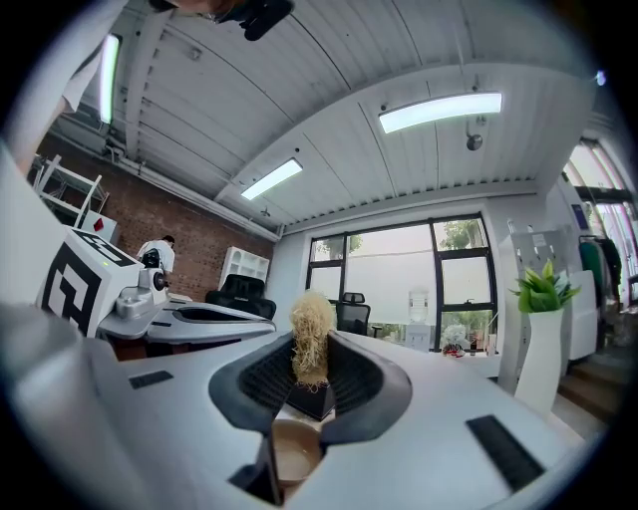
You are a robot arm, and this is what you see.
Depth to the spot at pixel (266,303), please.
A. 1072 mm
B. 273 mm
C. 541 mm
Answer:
A. 1072 mm
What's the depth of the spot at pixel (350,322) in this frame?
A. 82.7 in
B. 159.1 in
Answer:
A. 82.7 in
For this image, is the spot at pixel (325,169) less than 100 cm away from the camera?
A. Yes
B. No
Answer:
B. No
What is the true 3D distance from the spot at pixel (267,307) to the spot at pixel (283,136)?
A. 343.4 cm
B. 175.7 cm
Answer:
B. 175.7 cm
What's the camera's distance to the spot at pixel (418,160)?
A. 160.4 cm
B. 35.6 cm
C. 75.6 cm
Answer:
A. 160.4 cm
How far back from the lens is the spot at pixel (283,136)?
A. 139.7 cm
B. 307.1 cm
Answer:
A. 139.7 cm
